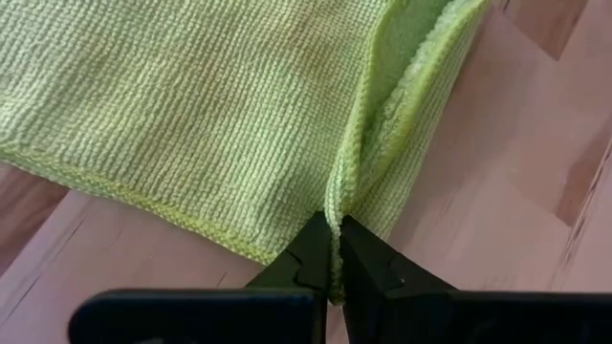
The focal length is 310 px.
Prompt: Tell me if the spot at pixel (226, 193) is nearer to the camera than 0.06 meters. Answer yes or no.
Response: no

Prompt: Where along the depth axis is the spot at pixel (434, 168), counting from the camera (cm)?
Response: 12.2 centimeters from the camera.

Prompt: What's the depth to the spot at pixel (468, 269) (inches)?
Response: It's 4.9 inches away.

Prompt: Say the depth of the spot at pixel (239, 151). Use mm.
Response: It's roughly 103 millimeters from the lens.

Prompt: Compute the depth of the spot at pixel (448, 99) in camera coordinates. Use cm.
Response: I'd say 12.5 centimeters.

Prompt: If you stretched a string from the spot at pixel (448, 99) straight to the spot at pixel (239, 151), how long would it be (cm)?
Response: About 8.6 centimeters.

